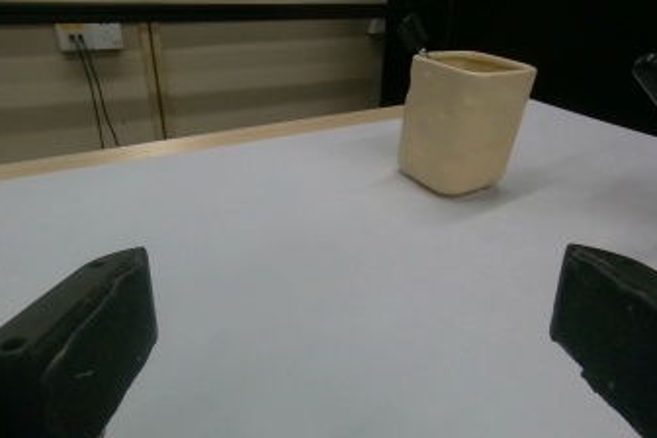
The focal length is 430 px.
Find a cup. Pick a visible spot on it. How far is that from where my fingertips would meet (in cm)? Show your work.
Where the fingertips would meet: at (347, 263), depth ≈ 11.4 cm
Cup: at (470, 87), depth ≈ 32.4 cm
Forward = object depth - fingertip depth = 32.4 - 11.4 = 21.0 cm
Right of the fingertips ≈ 11.2 cm
Down from the fingertips ≈ -12.1 cm
Total distance = √(forward² + right² + down²) = √(21.0² + 11.2² + (-12.1)²) = 26.7 cm
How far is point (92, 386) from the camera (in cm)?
6.8
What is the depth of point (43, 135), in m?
1.294
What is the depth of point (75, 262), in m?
0.279
